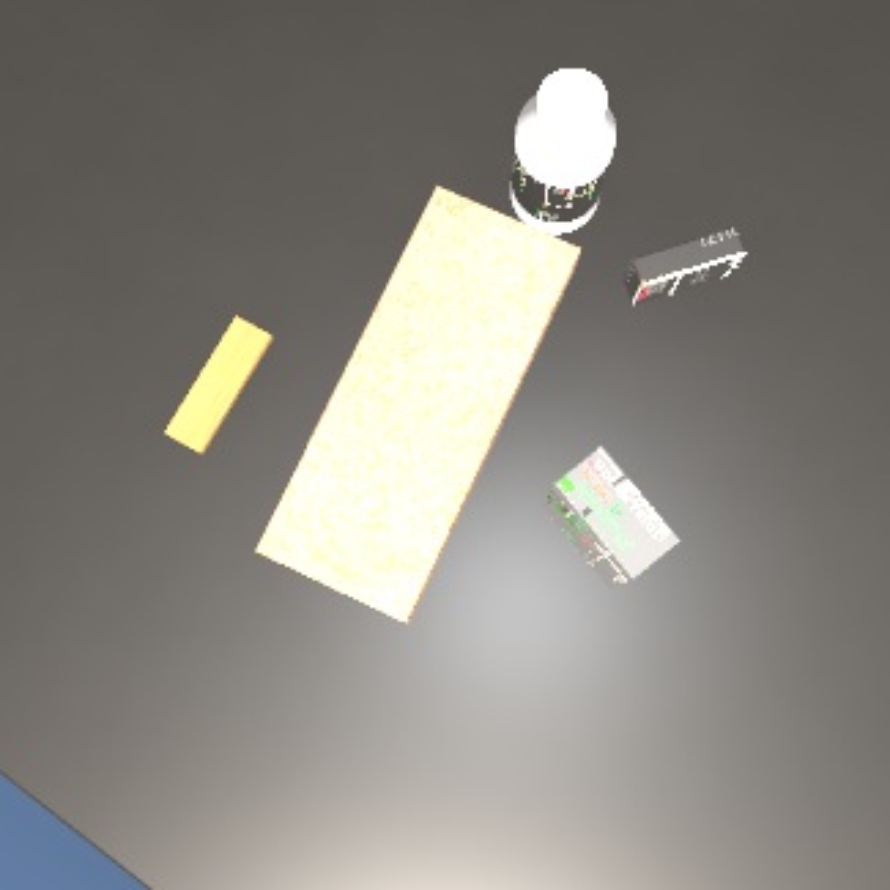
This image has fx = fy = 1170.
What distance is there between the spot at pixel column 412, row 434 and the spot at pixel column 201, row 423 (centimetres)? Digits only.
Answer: 10.8
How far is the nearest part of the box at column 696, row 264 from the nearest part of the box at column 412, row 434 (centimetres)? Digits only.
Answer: 2.5
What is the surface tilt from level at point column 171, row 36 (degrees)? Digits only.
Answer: 0
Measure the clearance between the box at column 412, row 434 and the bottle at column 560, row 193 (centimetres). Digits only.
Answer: 1.0
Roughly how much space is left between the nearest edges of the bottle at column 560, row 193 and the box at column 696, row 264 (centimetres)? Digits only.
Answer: 3.5
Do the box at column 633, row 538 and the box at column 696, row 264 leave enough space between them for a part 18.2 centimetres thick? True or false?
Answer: false
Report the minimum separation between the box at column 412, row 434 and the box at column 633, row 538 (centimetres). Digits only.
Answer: 3.4
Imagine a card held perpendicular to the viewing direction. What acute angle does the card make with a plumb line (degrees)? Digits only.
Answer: 80
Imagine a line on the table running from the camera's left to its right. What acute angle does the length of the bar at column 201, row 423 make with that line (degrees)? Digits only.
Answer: 61
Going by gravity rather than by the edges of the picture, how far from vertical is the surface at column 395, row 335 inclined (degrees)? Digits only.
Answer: 90
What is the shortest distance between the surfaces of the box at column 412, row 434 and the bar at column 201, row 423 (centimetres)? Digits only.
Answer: 4.6
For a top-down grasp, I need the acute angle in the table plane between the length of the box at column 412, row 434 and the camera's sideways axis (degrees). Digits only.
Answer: 65
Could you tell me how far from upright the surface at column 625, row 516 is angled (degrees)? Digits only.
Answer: 90
